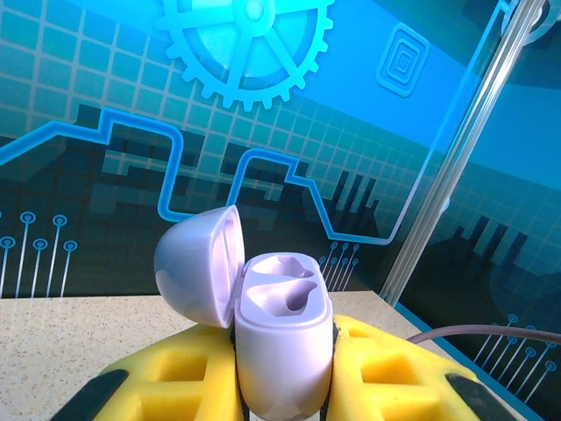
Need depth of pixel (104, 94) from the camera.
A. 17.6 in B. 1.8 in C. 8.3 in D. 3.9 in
A

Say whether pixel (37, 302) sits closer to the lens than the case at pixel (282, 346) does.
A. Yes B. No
B

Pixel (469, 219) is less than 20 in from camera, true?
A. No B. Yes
A

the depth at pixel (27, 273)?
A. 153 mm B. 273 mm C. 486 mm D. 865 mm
C

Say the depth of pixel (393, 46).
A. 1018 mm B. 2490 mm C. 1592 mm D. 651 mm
D

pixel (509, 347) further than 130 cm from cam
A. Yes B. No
B

